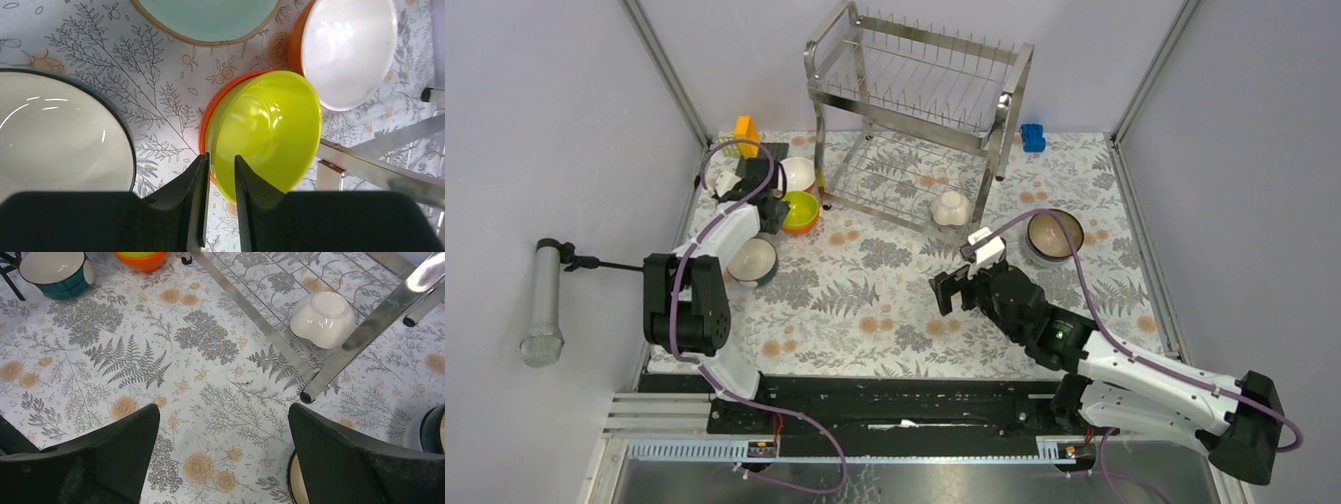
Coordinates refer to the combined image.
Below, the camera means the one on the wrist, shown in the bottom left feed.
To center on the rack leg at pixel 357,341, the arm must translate right.
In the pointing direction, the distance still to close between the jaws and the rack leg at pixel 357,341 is 9.6 centimetres.
